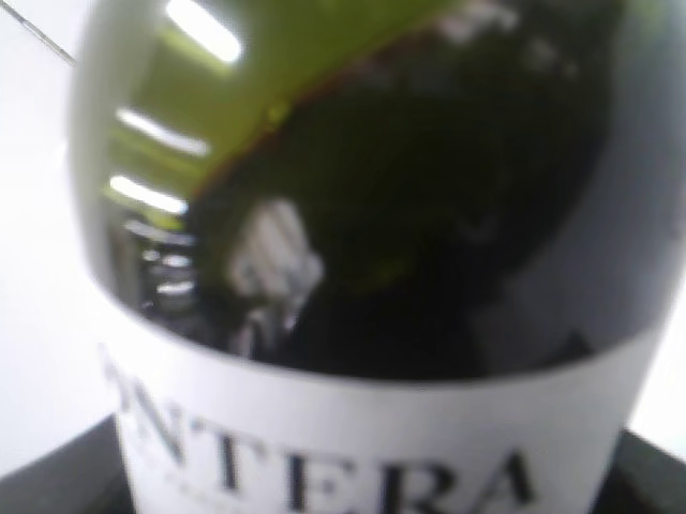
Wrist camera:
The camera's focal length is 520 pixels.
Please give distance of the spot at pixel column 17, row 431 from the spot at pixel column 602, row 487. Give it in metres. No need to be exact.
0.42 m

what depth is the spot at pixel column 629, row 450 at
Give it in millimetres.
77 mm

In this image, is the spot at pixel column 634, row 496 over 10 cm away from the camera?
no

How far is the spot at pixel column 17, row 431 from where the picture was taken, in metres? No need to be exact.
0.37 m

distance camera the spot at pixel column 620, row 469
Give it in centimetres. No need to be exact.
7 cm

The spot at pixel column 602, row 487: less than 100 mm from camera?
yes

